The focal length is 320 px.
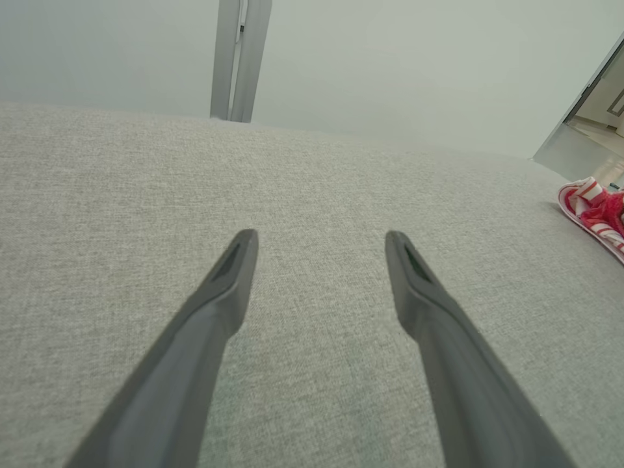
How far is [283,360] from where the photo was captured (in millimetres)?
131

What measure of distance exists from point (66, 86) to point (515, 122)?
1.06m

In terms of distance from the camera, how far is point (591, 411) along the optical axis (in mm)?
160

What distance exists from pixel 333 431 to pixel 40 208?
0.559 ft

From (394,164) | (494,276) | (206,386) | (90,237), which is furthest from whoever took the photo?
(394,164)

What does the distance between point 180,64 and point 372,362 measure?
0.56 meters

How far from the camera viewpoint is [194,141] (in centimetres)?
25.1

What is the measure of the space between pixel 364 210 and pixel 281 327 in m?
0.12

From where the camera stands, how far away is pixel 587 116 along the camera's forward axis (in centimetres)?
360.2

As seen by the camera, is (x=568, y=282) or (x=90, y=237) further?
(x=568, y=282)

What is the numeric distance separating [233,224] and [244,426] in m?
0.10

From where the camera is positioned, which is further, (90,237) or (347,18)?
(347,18)

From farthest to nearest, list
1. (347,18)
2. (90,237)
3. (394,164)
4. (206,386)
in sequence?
(347,18), (394,164), (90,237), (206,386)

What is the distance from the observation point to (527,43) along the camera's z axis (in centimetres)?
71.7

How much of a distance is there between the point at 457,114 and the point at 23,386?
90.7cm

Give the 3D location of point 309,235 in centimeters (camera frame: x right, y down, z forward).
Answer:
(-0.1, 0.1, 19.2)

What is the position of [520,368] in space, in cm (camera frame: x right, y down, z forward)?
(10.9, 7.0, 16.5)

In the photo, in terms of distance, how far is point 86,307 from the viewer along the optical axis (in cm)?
12.4

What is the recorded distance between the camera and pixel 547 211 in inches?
13.46

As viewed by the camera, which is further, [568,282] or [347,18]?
[347,18]

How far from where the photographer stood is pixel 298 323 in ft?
0.48

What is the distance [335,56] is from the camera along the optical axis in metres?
0.59

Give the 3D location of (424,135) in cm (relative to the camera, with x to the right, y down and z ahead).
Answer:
(29.1, -25.4, 80.3)
